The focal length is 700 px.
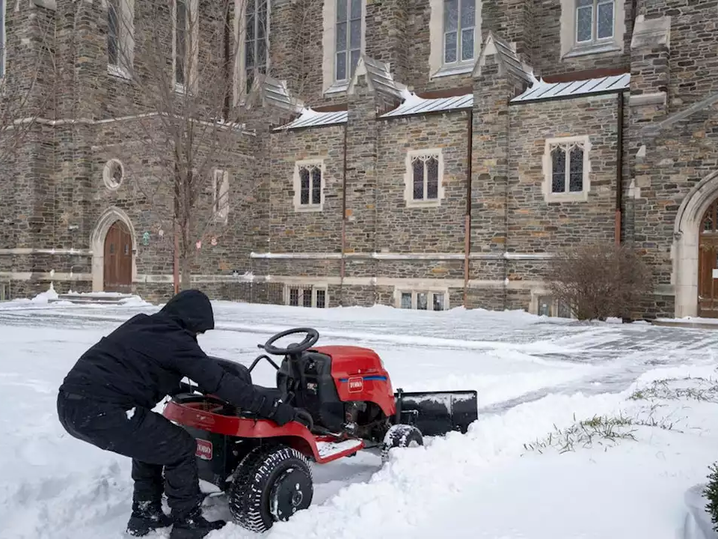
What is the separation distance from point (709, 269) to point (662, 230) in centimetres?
139

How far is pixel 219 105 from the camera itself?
41.6 ft

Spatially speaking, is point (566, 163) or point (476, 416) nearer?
point (476, 416)

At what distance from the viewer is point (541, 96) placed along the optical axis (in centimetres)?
1941

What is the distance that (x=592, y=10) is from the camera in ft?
68.3

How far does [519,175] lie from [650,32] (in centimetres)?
483

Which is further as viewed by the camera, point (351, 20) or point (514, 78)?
point (351, 20)

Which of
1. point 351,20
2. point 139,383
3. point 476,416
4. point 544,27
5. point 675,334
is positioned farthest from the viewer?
point 351,20

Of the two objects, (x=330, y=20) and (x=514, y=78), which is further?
(x=330, y=20)

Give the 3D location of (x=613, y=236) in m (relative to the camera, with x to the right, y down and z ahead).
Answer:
(6.56, -0.84, 17.90)

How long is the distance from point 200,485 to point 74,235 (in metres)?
22.3

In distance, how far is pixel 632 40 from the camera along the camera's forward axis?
1723 cm

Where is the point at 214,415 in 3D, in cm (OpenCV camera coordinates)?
(-80, 81, 393)

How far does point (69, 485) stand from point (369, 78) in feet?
62.8

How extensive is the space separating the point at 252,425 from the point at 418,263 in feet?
56.9

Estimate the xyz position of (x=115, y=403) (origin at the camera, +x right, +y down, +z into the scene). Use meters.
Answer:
(-1.24, 0.68, 3.63)

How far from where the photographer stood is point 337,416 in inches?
183

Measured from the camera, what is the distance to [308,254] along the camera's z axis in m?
23.5

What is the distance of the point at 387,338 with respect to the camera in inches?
503

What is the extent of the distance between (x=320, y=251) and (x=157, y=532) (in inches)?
769

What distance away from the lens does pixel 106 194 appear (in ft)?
81.2

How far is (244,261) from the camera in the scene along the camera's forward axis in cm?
2548

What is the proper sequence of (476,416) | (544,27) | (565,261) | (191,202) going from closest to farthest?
(476,416) < (191,202) < (565,261) < (544,27)
